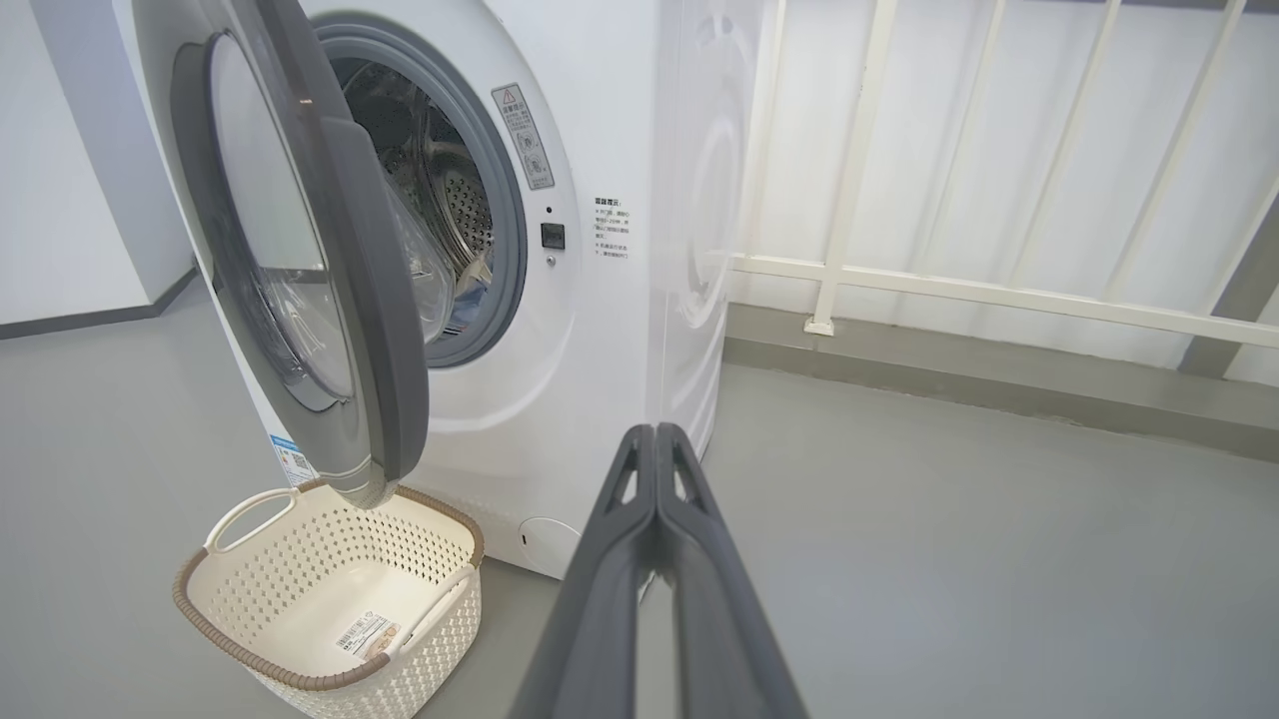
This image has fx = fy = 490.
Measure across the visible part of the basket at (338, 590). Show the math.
Actual span: about 23.2 cm
Endpoints: (267, 685), (414, 491)
Span in pixels = sqrt((414 - 267)^2 + (685 - 491)^2) = 243 px
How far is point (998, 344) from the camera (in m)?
1.176
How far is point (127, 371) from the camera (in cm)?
113.2
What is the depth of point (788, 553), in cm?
67.3
